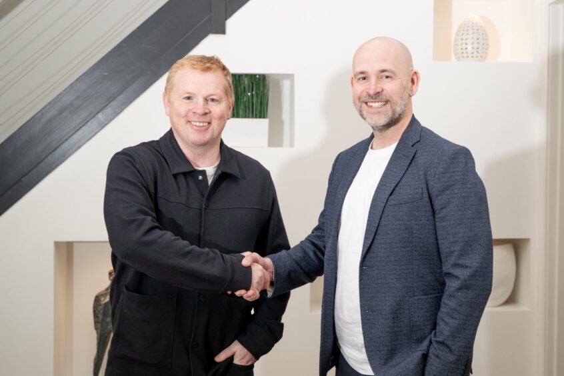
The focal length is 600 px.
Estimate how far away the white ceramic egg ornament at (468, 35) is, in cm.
286.7
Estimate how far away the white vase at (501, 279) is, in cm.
285.7
